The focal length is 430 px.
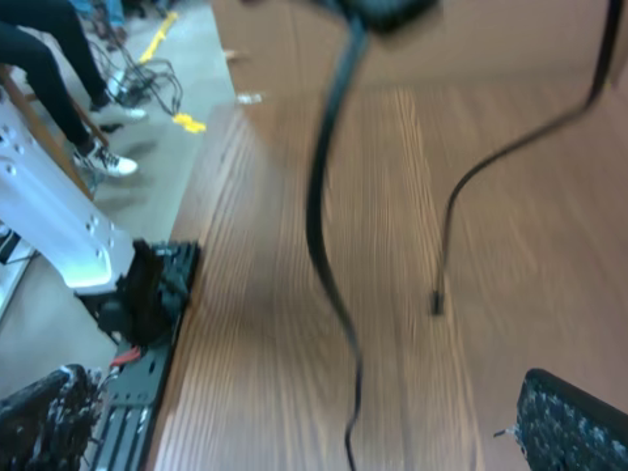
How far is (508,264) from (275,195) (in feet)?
1.24

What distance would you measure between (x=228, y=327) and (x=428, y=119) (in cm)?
53.4

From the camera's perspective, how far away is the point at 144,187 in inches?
81.73

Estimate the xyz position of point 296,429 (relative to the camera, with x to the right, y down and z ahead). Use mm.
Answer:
(-20, 220, 481)

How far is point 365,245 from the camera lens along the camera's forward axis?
0.63 m

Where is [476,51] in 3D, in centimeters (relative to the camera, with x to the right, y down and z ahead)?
(32.1, -36.2, 83.0)

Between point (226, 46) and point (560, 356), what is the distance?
2.528 feet

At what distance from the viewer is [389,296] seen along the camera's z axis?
0.58 metres

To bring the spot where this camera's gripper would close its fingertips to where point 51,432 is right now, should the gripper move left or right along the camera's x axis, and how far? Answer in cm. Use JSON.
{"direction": "left", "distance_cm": 4.7}

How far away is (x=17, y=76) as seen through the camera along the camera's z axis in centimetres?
173.4

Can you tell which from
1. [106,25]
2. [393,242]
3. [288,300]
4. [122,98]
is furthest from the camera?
[106,25]

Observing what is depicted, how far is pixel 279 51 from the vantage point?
2.757 ft

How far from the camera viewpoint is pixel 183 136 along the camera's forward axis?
2324 mm

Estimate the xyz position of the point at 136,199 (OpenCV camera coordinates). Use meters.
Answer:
(-0.850, -0.173, 2.033)

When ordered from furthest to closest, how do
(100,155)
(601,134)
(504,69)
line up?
1. (100,155)
2. (504,69)
3. (601,134)

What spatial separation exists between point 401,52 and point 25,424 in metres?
0.89

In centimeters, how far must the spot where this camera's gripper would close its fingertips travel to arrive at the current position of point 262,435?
43.5

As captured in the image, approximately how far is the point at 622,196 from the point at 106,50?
3.37 metres

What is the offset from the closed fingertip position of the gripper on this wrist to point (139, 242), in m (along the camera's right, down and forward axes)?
(-0.191, -0.026, 0.371)

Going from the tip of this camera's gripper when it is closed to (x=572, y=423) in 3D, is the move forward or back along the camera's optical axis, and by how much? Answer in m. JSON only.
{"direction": "back", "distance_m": 0.020}

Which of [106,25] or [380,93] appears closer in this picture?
[380,93]

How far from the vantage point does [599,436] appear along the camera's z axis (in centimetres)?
6.9

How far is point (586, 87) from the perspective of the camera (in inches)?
32.13

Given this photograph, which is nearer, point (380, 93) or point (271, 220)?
point (271, 220)

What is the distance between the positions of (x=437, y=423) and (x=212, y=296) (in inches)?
13.25

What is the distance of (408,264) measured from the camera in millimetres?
605
